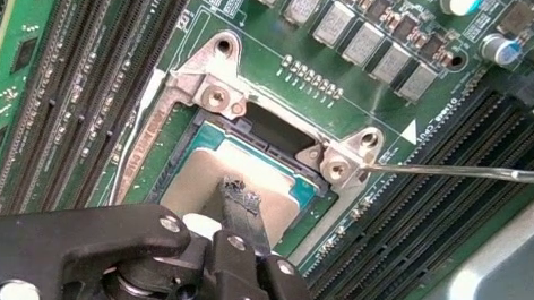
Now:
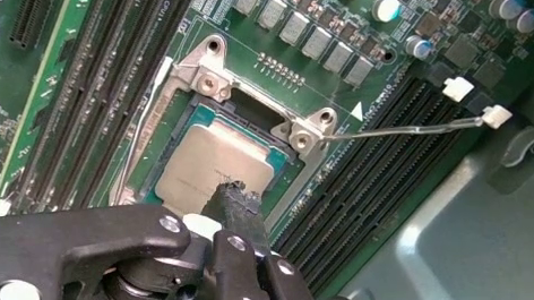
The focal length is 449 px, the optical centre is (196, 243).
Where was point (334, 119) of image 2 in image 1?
[379, 142]
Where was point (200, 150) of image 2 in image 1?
[206, 178]
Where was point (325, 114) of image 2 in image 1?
[367, 136]
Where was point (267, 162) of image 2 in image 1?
[291, 195]
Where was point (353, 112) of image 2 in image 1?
[404, 133]
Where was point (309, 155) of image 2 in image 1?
[345, 187]
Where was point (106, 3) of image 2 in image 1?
out of view
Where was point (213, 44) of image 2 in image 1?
[223, 44]
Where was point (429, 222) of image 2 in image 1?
[495, 265]
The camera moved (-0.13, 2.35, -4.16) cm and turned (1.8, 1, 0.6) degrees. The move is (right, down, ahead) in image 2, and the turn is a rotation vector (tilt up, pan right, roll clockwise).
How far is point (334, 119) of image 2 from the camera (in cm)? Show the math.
Same point in image 1: (379, 142)
Lens distortion: small
Without the rotation = (379, 142) rotated by (-1.8, -1, -0.6) degrees = (368, 156)
Shift in y = 156 - 119 = 37 px
Pixels from centre = 156 - 243 = -87 px
Depth = (focal length · move down - pixels from centre · move ahead) / shift = (449 · 2.35 - (-87) · (-4.16)) / 37 = (1055.15 - 361.92) / 37 = 693.23 / 37 = 18.7 cm
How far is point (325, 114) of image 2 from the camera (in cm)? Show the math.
Same point in image 1: (367, 136)
Lens distortion: small
Without the rotation = (367, 136) rotated by (-1.8, -1, -0.6) degrees = (356, 150)
Shift in y = 150 - 114 = 36 px
Pixels from centre = 150 - 243 = -93 px
Depth = (focal length · move down - pixels from centre · move ahead) / shift = (449 · 2.35 - (-93) · (-4.16)) / 36 = (1055.15 - 386.88) / 36 = 668.27 / 36 = 18.6 cm
